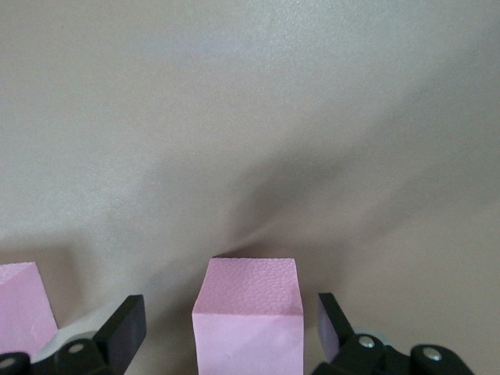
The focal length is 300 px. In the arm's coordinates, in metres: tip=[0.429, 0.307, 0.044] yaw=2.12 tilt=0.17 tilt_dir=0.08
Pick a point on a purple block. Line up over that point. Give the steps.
Purple block: pixel (247, 312)
Going straight down, the gripper lands at: (232, 298)
Offset right in the picture ≈ 0.009 m
Offset up in the picture ≈ 0.001 m
Picture right, in the arm's axes = (cos(yaw), sin(yaw)) = (cos(2.12), sin(2.12)) = (-0.522, 0.853)
Picture up, in the arm's axes = (-sin(yaw), cos(yaw)) = (-0.853, -0.522)
Move = offset right * picture right + offset up * picture up = 0.009 * (-0.522, 0.853) + 0.001 * (-0.853, -0.522) = (-0.006, 0.007) m
New position = tip + move = (0.429, 0.307) + (-0.006, 0.007) = (0.423, 0.314) m
Distance to move = sqrt((-0.006)^2 + 0.007^2) = 0.009 m
Lined up before the move (within 0.02 m)? 0.009 < 0.02, so yes
